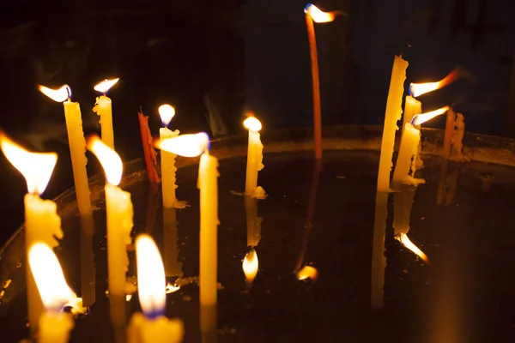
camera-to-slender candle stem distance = 0.934 meters
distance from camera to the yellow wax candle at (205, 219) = 0.625 meters
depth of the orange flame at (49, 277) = 0.555 meters
